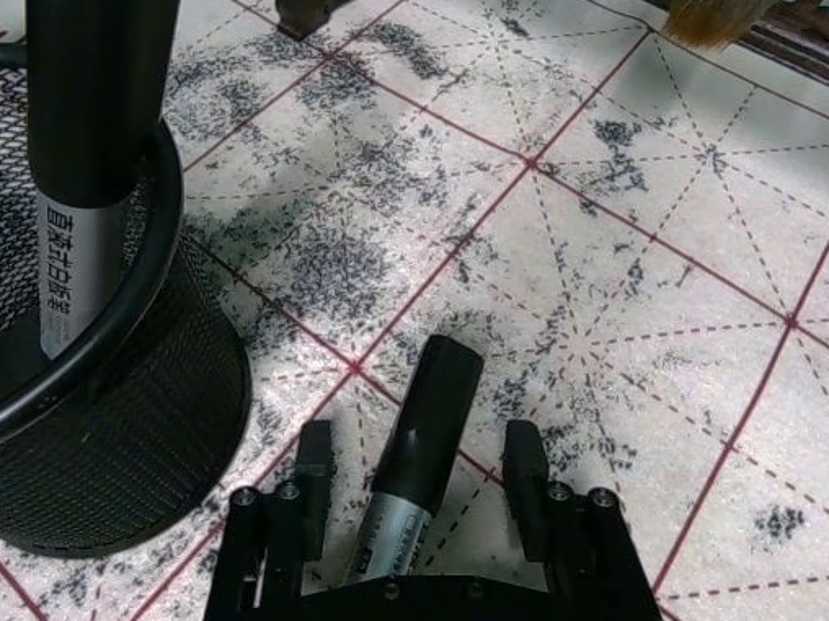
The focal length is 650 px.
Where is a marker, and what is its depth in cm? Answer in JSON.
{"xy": [416, 462], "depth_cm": 16.3}
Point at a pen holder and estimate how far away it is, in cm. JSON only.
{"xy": [72, 455], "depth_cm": 11.9}
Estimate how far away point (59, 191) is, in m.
0.11
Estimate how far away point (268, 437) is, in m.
0.18
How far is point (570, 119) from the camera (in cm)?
24.9
